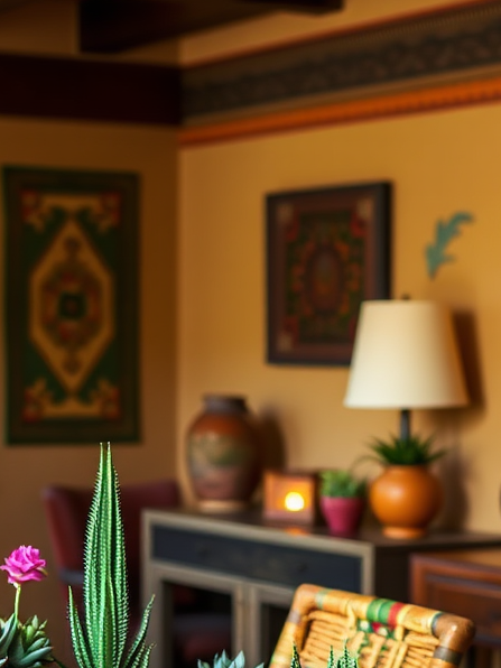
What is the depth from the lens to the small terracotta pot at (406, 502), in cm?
507.4
